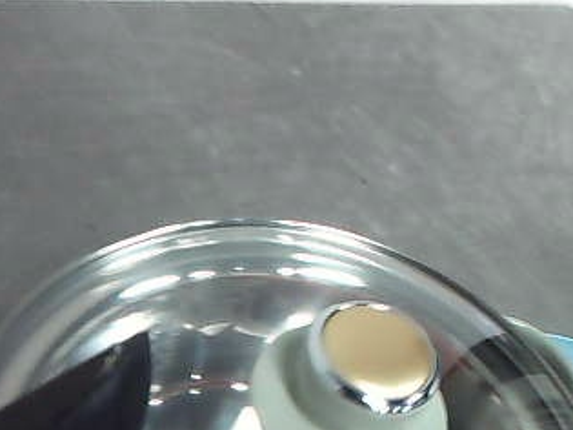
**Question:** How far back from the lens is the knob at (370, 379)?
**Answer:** around 26.2 cm

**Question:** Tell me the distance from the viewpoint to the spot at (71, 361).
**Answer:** around 31.8 cm

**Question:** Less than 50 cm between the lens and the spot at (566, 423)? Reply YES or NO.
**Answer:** YES

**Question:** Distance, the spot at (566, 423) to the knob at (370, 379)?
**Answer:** around 13.9 cm

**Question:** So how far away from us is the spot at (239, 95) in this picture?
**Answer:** around 72.7 cm

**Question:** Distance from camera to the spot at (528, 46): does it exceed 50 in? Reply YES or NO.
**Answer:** NO

